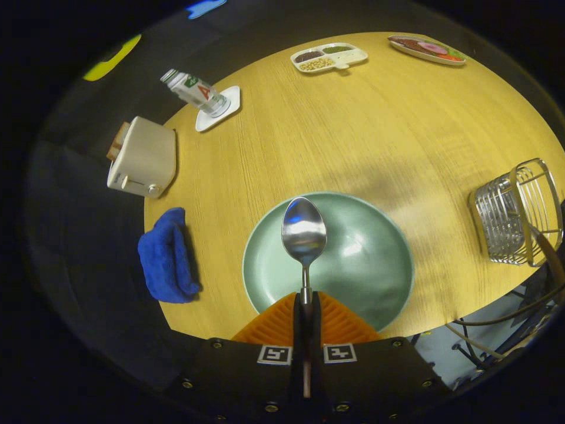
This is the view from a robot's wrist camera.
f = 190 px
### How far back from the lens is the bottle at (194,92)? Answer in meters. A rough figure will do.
Estimated at 0.27 m.

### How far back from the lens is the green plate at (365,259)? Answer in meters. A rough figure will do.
Estimated at 0.18 m.

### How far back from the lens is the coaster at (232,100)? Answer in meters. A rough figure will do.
Estimated at 0.36 m.

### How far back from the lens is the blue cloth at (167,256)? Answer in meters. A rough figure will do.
Estimated at 0.25 m.

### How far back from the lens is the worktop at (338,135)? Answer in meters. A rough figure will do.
Estimated at 0.24 m.

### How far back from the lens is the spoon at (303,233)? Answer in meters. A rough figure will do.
Estimated at 0.14 m.

